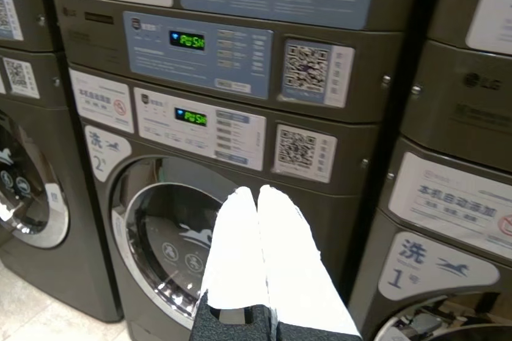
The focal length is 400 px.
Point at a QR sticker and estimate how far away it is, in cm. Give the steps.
Location: (307, 59)
Edge pixels: (285, 65), (327, 71)
Apparent span = √((327 − 285)² + (71 − 65)²) = 42 px
Real span ≈ 6.3 cm
Distance from the camera = focal length × real span / apparent span = 400 × 6.3 / 42 = 60.0 cm
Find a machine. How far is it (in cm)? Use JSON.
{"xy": [5, 117], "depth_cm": 110.4}
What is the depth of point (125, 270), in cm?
117.9
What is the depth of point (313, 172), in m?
0.683
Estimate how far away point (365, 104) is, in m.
0.586
